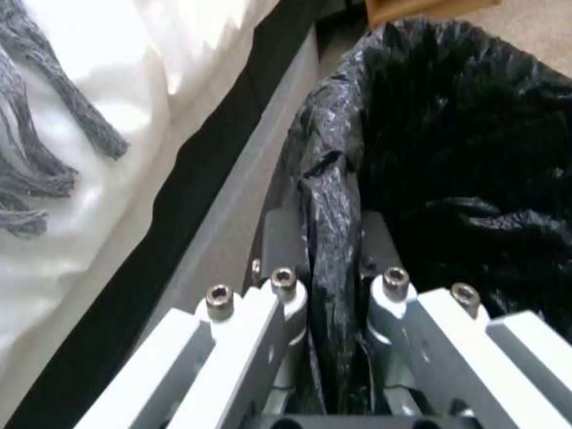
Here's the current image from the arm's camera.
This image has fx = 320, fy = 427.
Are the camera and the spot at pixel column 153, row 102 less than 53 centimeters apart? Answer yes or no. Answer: Yes.
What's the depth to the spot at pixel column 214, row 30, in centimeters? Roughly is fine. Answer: 39
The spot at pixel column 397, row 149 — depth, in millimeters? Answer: 179
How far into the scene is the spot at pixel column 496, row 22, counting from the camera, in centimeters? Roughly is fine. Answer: 90
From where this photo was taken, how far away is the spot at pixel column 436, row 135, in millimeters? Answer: 177
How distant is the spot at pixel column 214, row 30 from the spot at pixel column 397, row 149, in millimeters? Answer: 295
